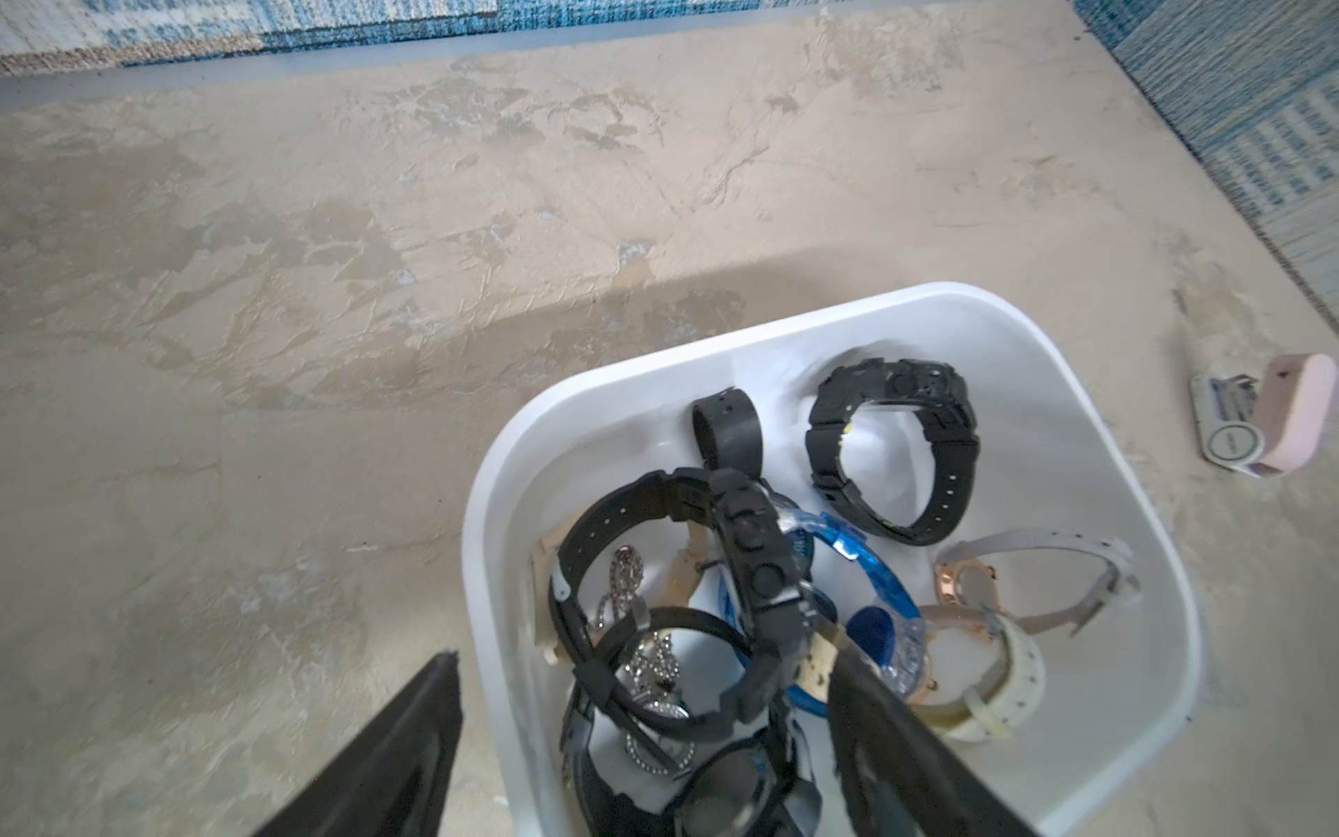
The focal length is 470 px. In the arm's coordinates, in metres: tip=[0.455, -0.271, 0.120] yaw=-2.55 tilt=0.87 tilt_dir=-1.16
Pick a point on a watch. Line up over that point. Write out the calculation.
Watch: at (923, 385)
Spot straight below the gripper: (610, 650)
Offset right in the image ≈ 0.124 m
Offset up in the image ≈ 0.090 m
Image right, in the arm's axes = (cos(yaw), sin(yaw)) = (cos(-2.55), sin(-2.55)) = (-0.830, -0.558)
Image up, in the arm's axes = (-sin(yaw), cos(yaw)) = (0.558, -0.830)
Move = offset right × image right + offset up × image up = 0.124 × (-0.830, -0.558) + 0.090 × (0.558, -0.830) = (-0.053, -0.144) m
Target = tip + move = (0.455, -0.271) + (-0.053, -0.144) = (0.402, -0.415) m
Distance to move = √((-0.053)² + (-0.144)²) = 0.153 m
Lined up already (within 0.02 m)? 0.153 ≥ 0.02, so no
